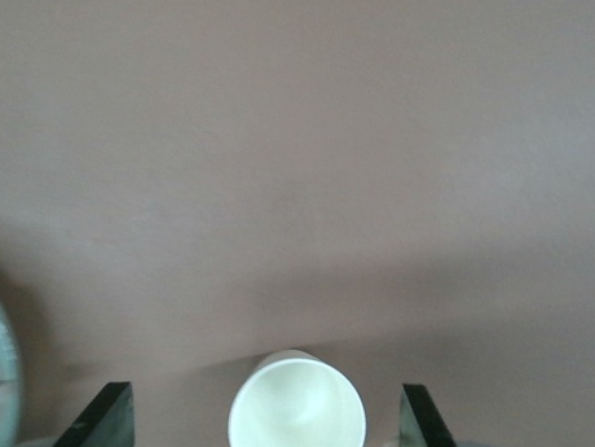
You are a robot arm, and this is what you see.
est. distance the surface at (x=326, y=31) to the surface at (x=299, y=180)	12 cm
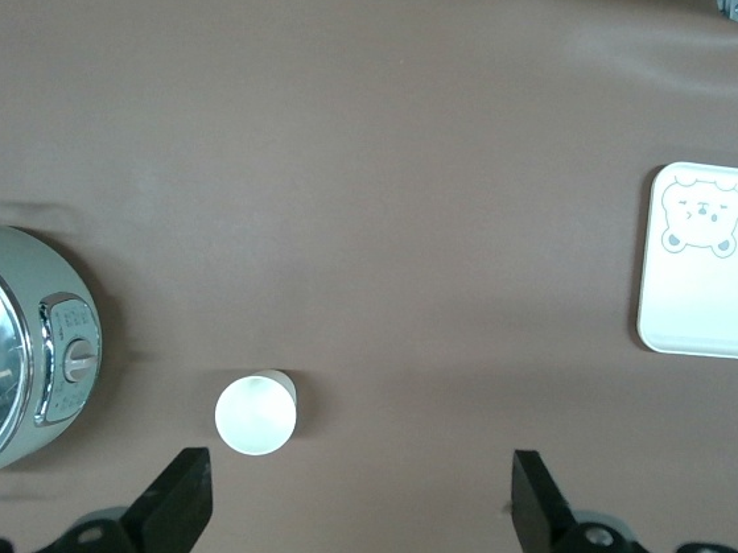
est. distance the surface at (x=714, y=17) to the surface at (x=172, y=280)	69 cm
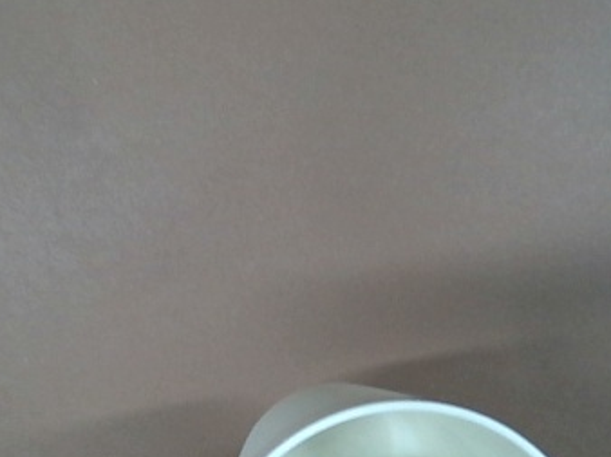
est. distance the surface at (x=127, y=87) to the surface at (x=20, y=167)	5 cm
